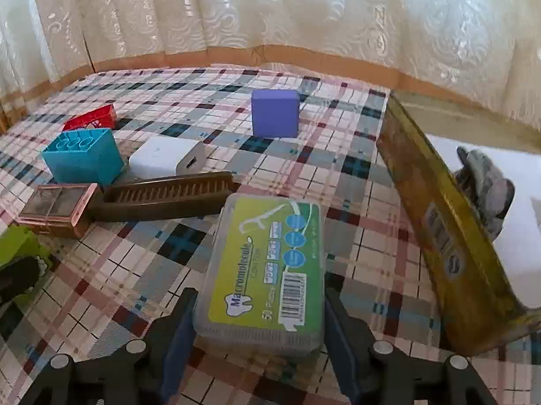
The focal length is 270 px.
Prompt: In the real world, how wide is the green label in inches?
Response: Around 1.7 inches

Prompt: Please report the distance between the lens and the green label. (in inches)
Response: Around 4.2 inches

